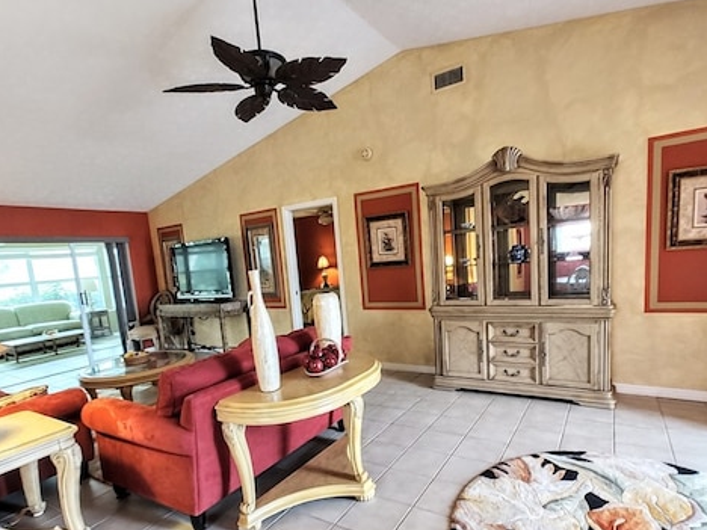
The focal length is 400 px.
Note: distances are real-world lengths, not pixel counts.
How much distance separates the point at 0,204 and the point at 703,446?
23.6 ft

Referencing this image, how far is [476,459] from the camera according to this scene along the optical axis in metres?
2.45

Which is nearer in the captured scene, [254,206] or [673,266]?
[673,266]

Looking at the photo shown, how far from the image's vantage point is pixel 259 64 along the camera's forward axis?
2584 millimetres

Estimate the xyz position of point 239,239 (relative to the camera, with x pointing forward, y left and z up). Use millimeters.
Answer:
(5745, 1633, 330)

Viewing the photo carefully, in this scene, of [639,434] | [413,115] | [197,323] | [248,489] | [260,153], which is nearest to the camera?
[248,489]

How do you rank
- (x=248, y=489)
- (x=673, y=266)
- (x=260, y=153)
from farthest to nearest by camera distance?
(x=260, y=153) → (x=673, y=266) → (x=248, y=489)

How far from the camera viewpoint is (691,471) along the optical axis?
6.99ft

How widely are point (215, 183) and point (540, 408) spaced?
5.04m

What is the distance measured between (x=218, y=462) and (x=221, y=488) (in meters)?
0.16

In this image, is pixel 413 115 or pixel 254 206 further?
pixel 254 206

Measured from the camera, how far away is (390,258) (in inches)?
178

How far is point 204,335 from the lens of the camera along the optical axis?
633 centimetres

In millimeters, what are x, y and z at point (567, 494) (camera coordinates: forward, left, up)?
(2002, -1151, -1243)

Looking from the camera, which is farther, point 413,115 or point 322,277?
point 322,277

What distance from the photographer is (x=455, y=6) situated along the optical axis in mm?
3299

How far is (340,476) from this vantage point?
2247 mm

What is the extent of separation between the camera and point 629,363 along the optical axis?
334 cm

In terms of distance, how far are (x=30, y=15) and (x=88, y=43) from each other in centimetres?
37

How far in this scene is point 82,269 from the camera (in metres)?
8.72

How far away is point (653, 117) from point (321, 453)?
11.8 feet

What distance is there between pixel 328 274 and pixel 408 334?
2671 millimetres

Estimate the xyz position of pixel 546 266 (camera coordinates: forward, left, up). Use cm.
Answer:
(331, -162, -3)
